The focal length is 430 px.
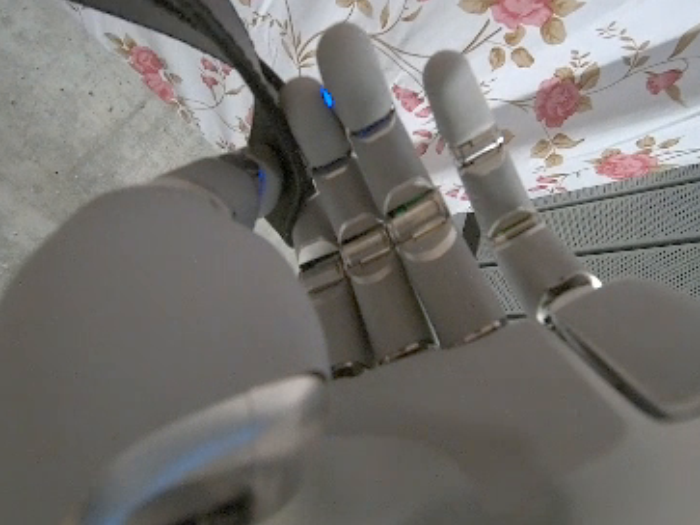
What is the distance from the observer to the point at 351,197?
0.387 feet

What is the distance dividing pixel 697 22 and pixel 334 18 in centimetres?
32.7

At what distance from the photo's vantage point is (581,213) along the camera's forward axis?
4.488 ft

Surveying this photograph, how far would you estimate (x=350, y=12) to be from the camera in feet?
1.439

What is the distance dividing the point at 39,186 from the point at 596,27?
754 mm

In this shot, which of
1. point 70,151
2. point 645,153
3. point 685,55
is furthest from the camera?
point 70,151

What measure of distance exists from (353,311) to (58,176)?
0.738 metres

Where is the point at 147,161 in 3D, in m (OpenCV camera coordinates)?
(-0.370, -0.172, 0.786)

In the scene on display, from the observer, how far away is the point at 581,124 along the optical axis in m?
0.418

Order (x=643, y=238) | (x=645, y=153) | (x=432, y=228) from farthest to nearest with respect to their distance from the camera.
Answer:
(x=643, y=238) > (x=645, y=153) > (x=432, y=228)

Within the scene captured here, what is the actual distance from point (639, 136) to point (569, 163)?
0.239 ft

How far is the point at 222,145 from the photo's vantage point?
724 millimetres

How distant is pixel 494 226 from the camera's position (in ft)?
0.392

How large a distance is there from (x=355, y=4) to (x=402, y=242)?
396 millimetres

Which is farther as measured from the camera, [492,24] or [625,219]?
[625,219]

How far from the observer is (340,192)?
0.390 ft

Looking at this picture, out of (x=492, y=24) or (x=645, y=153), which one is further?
(x=645, y=153)

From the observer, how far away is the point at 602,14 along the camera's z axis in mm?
345

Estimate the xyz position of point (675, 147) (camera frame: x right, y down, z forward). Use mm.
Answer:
(314, -102, 403)

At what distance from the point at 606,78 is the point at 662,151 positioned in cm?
8.8

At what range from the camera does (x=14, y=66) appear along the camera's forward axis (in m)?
0.652

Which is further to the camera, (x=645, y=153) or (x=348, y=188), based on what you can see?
(x=645, y=153)

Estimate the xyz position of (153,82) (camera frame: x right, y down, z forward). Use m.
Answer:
(-0.307, -0.260, 0.666)
